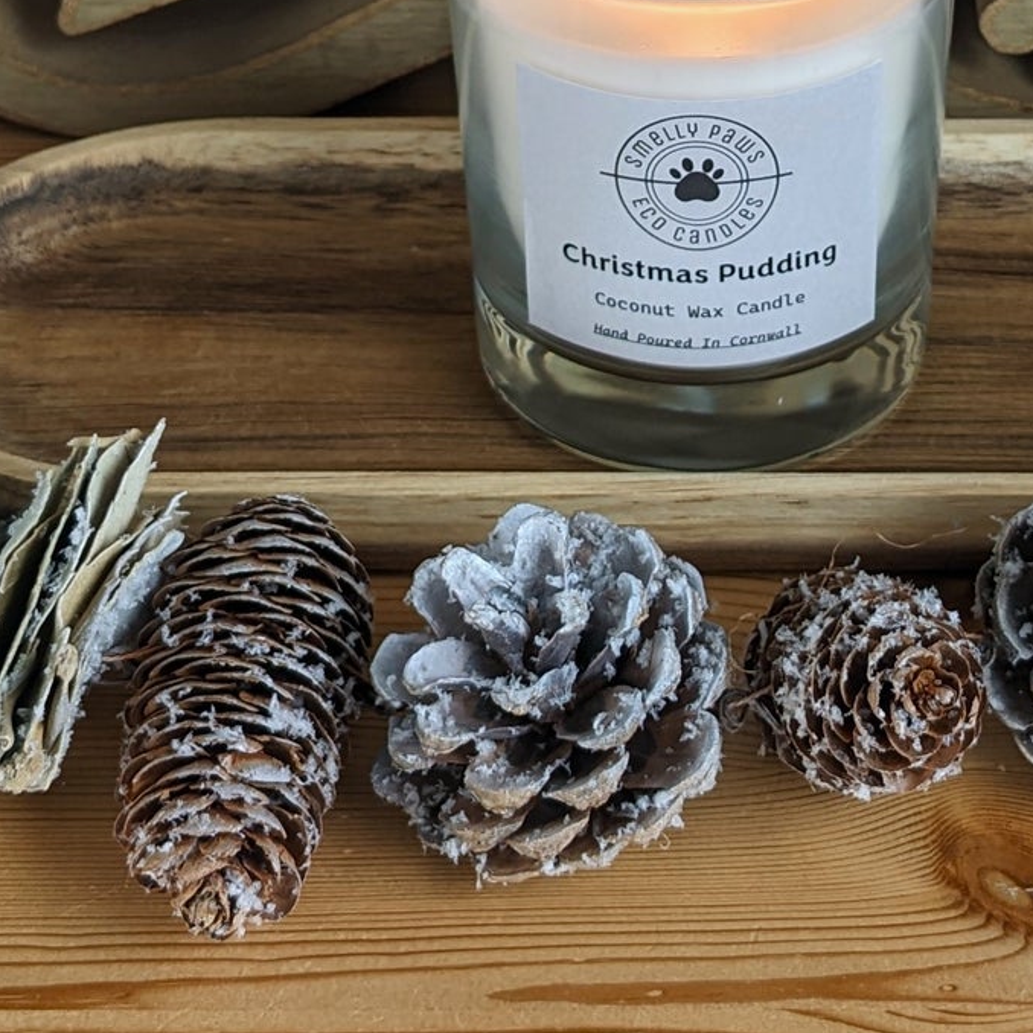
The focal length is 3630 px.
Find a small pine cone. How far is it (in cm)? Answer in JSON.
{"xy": [243, 712], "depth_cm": 51.2}
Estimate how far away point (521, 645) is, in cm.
51.6
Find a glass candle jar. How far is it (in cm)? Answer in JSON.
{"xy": [700, 98], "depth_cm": 54.6}
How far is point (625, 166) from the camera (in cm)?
55.3
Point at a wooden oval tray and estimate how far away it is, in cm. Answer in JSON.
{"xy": [418, 439], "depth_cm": 59.5}
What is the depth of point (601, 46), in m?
0.546
